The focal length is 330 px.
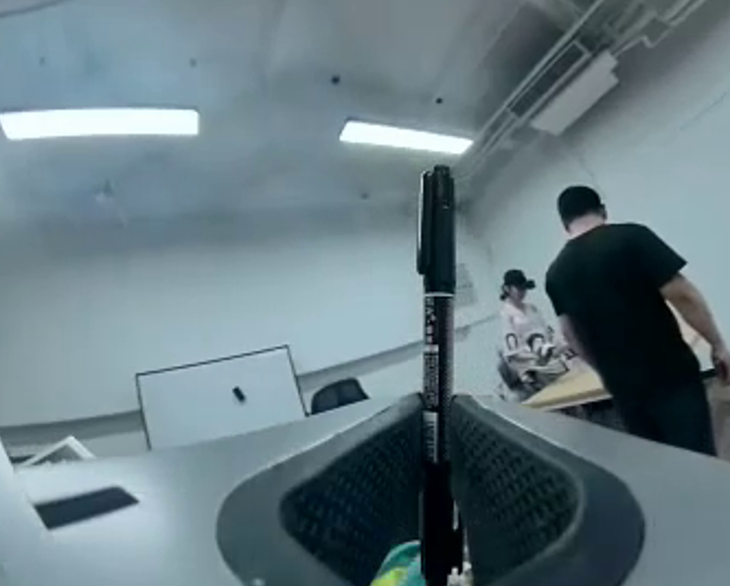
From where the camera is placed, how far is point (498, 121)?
3.034 metres

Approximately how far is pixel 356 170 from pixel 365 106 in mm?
889

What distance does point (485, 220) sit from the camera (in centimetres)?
423.9

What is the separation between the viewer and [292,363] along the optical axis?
9.761 feet

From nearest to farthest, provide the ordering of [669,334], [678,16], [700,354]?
[669,334]
[678,16]
[700,354]

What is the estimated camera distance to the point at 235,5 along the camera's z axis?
66.07 inches

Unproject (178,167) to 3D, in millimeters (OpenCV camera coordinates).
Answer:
(-1781, -1092, 2872)

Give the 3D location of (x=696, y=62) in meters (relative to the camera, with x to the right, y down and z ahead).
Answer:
(2.728, -1.897, 1.478)

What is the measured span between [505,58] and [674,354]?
301.1cm

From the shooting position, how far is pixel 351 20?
77.30 inches

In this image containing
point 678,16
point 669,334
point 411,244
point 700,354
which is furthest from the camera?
point 411,244

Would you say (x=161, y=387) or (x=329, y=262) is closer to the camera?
(x=161, y=387)

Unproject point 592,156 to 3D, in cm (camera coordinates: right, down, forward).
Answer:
(230.4, -136.2, 266.8)

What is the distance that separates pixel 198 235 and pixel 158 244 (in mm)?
381

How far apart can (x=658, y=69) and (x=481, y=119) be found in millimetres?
1966

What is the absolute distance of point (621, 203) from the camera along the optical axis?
250.5 centimetres

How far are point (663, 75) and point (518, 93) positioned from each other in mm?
1437

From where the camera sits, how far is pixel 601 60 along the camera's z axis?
72.61 inches

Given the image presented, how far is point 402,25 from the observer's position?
205.3 centimetres

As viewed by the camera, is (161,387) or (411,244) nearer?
(161,387)

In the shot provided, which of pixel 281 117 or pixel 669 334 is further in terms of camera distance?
pixel 281 117

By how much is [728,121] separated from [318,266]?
405.7 centimetres

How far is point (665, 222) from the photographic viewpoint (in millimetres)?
2150
